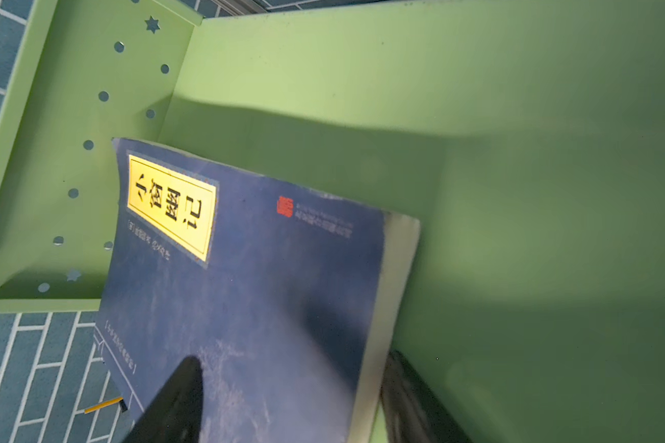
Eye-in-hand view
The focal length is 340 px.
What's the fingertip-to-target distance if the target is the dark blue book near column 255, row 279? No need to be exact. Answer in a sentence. The straight-line distance between the gripper tips and the dark blue book near column 255, row 279 is 3 cm.
